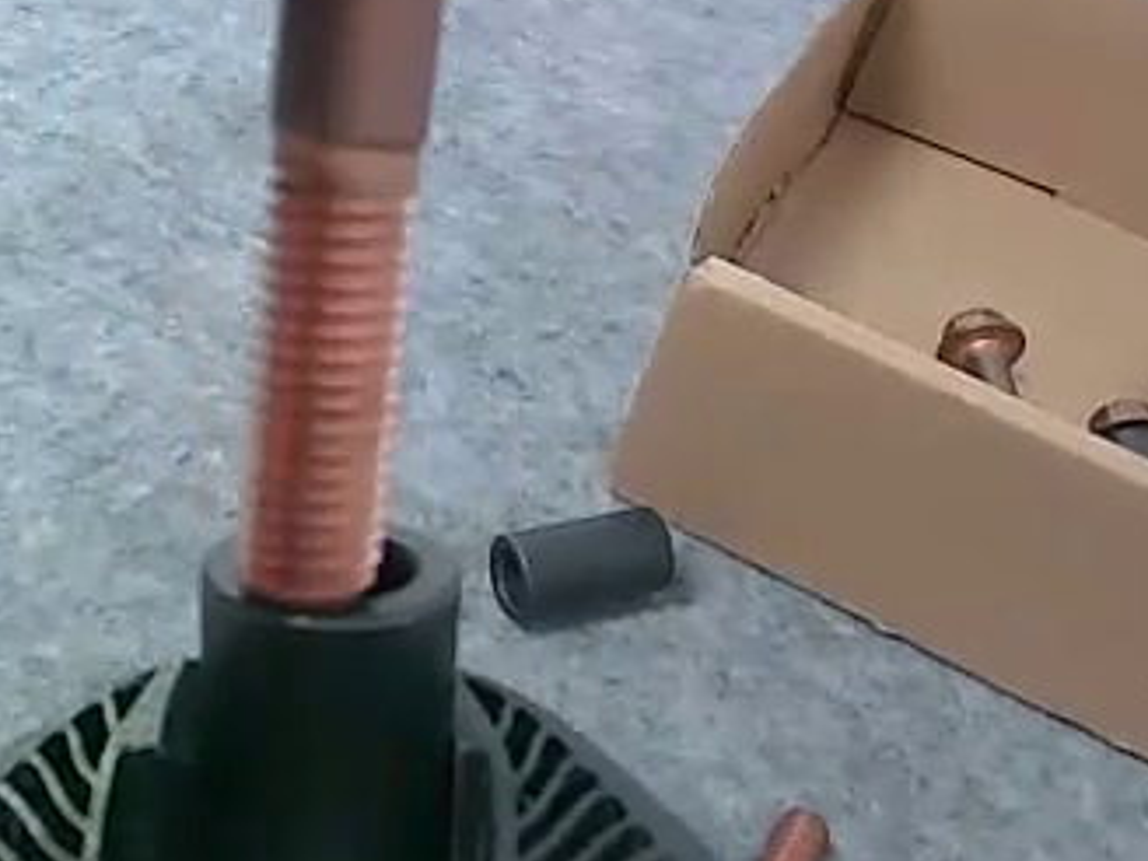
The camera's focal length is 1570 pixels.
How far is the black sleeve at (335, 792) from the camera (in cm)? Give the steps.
Physical size ~ 2.2 cm
Opposite edges: (158, 782), (452, 800)
Size in the image = sqrt((452 - 158)**2 + (800 - 782)**2) = 295 px
Depth = focal length * physical size / size in the image = 1570 * 2.2 / 295 = 11.7 cm
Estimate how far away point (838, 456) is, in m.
0.314
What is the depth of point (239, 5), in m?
0.451
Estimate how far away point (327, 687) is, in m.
0.108
